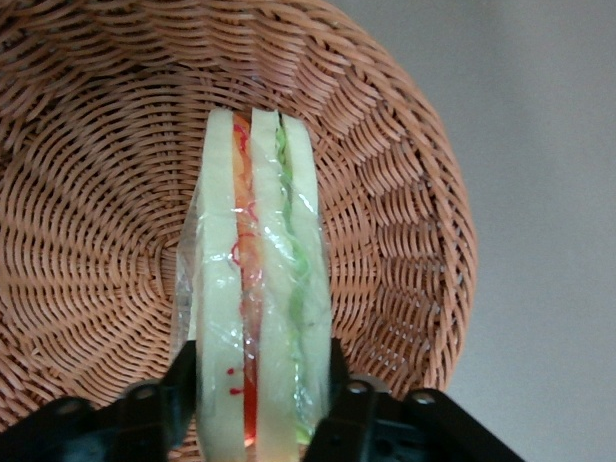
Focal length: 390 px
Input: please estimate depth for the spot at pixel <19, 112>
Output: about 190 millimetres
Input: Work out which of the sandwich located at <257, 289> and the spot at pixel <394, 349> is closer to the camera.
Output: the sandwich located at <257, 289>
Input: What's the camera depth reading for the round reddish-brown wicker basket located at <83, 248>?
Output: about 214 millimetres
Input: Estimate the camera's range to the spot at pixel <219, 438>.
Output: about 126 millimetres
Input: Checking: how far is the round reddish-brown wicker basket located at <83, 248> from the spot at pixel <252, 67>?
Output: about 134 millimetres
